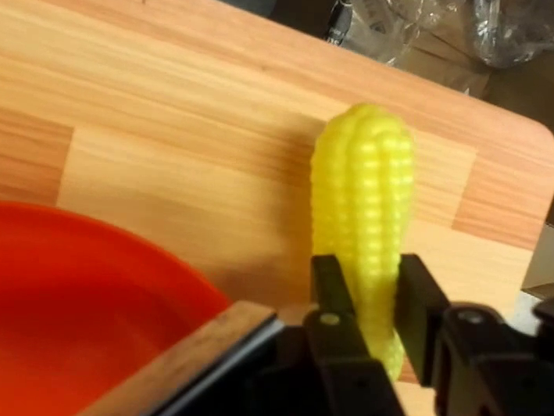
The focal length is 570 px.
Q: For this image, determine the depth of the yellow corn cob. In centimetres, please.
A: 16.4 cm
